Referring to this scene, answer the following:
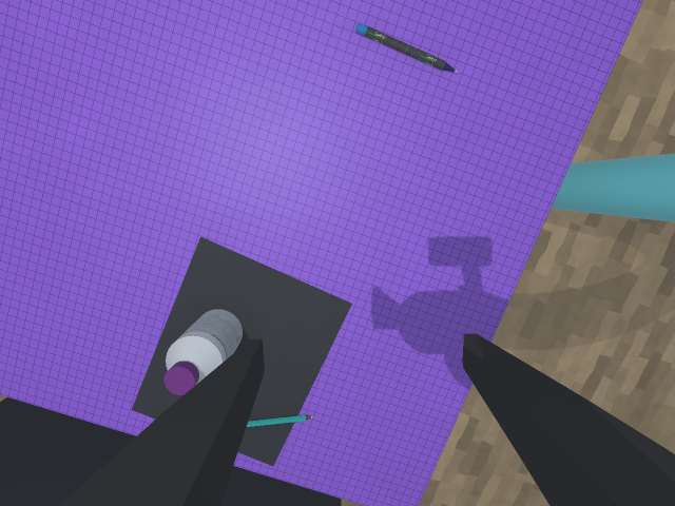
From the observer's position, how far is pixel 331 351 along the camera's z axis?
0.505m

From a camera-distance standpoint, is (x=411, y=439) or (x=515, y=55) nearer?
(x=515, y=55)

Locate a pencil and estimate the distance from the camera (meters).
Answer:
(278, 421), 0.514 meters

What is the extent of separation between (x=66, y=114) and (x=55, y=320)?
260mm

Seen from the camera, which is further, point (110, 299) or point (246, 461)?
point (246, 461)

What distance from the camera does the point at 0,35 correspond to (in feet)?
1.435

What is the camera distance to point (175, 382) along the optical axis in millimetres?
374

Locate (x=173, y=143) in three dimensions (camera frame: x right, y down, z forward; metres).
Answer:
(-0.196, -0.131, 0.459)

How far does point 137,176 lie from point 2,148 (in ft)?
0.532

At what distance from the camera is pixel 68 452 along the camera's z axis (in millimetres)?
837

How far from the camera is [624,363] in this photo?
1383 mm

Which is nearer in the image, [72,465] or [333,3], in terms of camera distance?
[333,3]

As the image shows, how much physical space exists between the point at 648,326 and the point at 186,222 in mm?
1592

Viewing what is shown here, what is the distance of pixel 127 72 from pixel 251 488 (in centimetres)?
90.2

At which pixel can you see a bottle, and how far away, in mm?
(201, 350), 398 mm

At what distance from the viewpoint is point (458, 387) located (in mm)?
515

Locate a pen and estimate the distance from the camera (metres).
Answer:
(403, 47), 0.431 metres

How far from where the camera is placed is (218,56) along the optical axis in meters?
0.442

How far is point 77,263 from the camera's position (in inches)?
19.05

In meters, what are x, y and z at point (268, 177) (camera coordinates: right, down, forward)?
(-0.084, -0.092, 0.466)
